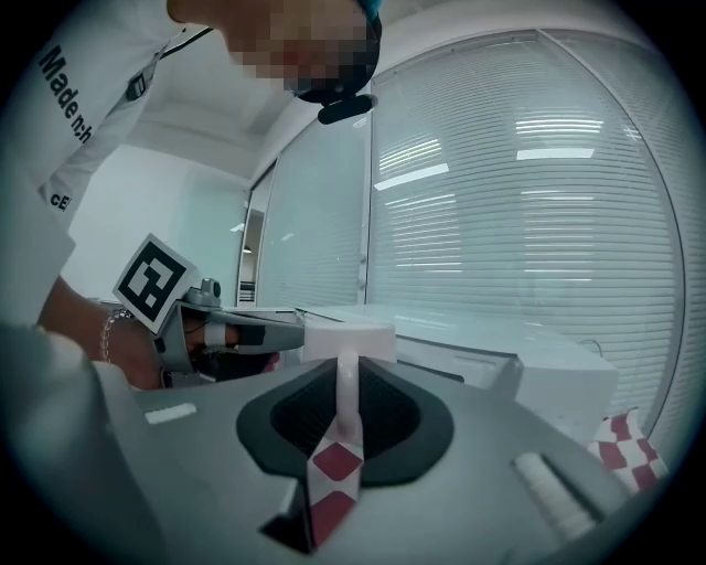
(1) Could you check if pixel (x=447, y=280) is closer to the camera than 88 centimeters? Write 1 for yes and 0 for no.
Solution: 1
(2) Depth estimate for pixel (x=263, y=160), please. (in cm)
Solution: About 187.2 centimeters.
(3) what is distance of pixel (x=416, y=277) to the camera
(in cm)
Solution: About 49.4 centimeters.
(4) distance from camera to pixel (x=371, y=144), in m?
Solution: About 0.658 meters.
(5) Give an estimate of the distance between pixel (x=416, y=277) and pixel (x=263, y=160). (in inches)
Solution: About 103.0 inches.
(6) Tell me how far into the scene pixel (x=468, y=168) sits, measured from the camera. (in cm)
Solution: About 40.7 centimeters.
